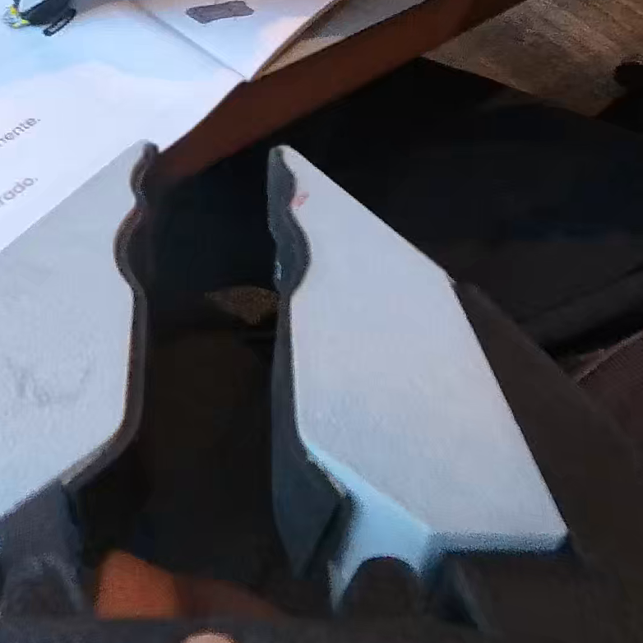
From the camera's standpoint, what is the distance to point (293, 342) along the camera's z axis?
87mm

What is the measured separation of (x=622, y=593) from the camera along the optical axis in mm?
69

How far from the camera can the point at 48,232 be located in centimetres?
9.7

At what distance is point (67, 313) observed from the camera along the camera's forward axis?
0.278 ft

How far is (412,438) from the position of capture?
0.078 metres

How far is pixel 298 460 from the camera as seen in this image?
2.95 inches

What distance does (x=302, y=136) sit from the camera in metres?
0.324

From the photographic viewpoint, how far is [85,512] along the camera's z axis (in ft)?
0.230

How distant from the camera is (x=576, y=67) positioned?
1.392 m
